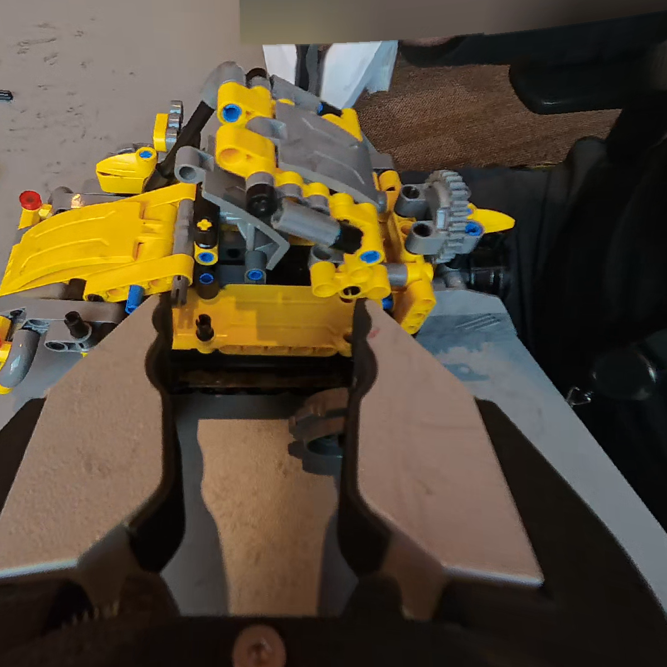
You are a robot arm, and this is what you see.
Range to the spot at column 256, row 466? 16.3 cm
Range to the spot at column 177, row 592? 13.8 cm
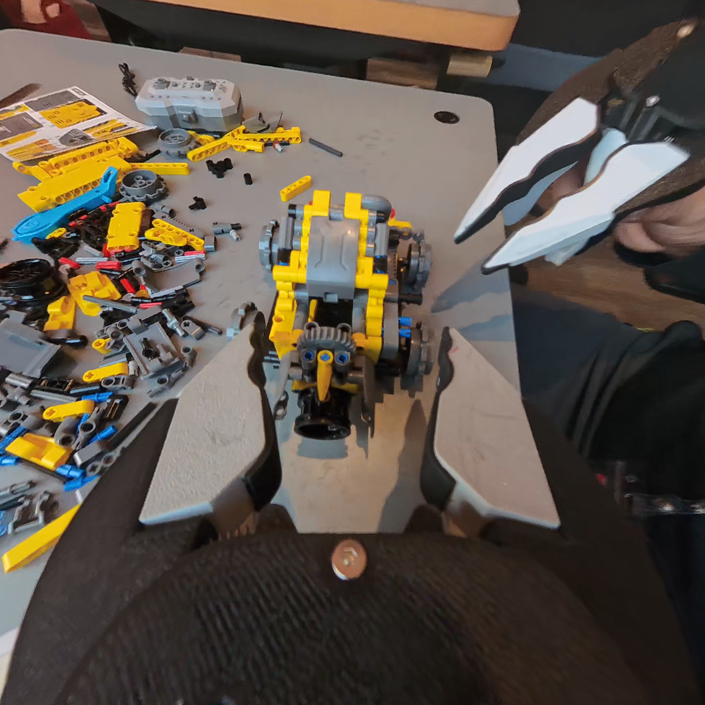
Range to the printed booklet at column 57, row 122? 34.0 cm
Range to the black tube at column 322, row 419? 14.2 cm
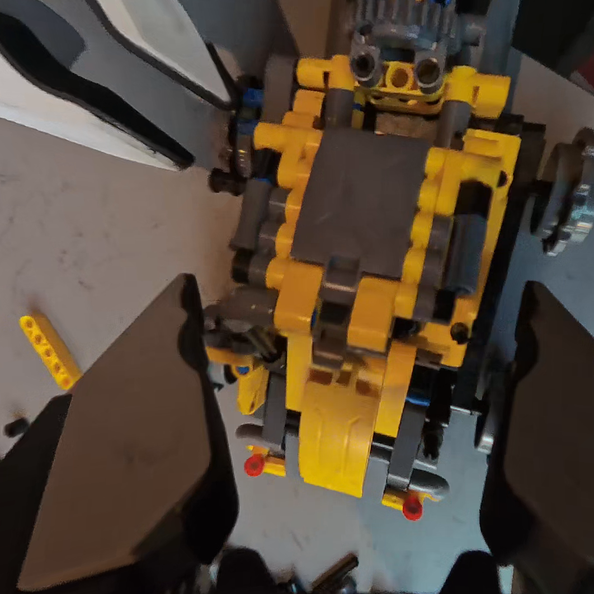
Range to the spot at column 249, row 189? 11.4 cm
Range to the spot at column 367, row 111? 11.7 cm
